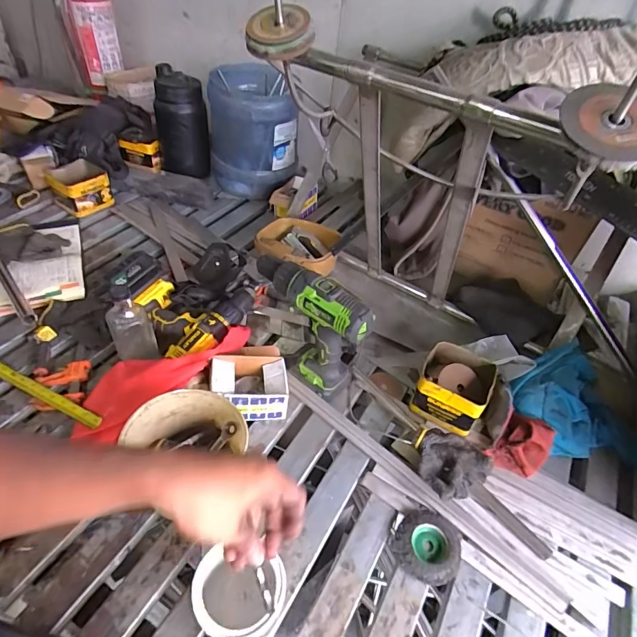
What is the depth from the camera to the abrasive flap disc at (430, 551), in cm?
61.3
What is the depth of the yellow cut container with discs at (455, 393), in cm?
76.9
